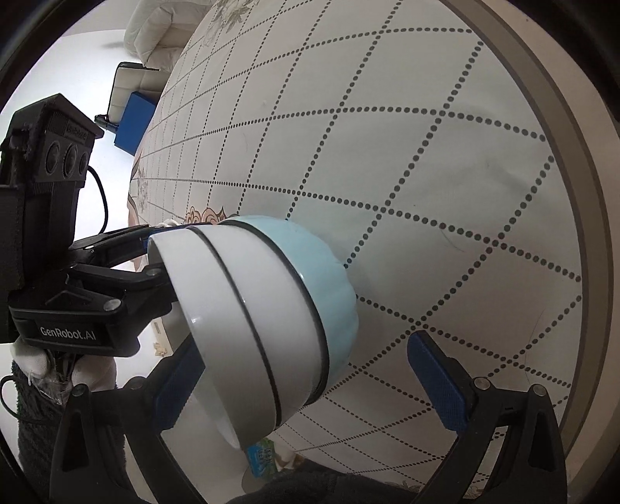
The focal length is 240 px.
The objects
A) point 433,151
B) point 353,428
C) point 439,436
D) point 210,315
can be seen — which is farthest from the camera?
point 353,428

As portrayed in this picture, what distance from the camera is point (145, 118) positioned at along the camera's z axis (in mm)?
741

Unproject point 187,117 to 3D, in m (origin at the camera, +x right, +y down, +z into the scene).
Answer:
(-0.167, -0.199, 0.252)

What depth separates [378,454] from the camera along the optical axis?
0.17 meters

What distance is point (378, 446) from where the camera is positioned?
0.552 ft

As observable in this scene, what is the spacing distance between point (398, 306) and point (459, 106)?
0.12 meters

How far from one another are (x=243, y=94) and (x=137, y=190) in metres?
0.59

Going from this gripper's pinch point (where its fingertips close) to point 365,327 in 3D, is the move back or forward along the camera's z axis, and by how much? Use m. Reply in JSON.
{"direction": "forward", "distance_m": 0.022}

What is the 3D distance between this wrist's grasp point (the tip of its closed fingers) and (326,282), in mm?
40

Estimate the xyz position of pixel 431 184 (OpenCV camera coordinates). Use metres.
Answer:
(0.061, -0.039, 0.103)

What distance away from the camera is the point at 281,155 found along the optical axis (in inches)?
6.37

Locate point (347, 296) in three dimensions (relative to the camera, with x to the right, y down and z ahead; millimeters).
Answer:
(19, 16, 112)

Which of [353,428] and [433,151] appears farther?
[353,428]

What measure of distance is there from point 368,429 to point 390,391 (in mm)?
61

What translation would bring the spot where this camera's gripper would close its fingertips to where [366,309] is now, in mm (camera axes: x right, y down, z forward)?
(36, -7, 18)

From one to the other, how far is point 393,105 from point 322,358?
129 millimetres

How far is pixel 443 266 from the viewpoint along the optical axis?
0.11 m

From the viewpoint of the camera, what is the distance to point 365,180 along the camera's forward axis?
126 millimetres

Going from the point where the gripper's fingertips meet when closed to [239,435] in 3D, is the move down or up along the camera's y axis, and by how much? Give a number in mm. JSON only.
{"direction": "down", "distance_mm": 28}

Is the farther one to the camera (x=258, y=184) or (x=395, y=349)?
(x=258, y=184)

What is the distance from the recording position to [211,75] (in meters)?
0.20

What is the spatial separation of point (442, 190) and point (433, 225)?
1.9cm

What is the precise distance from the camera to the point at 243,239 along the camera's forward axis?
0.310ft

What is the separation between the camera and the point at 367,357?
0.15 meters

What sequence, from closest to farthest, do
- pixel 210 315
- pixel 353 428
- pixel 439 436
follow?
pixel 210 315 → pixel 439 436 → pixel 353 428

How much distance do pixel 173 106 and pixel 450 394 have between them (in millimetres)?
460

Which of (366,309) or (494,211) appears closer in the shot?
(494,211)
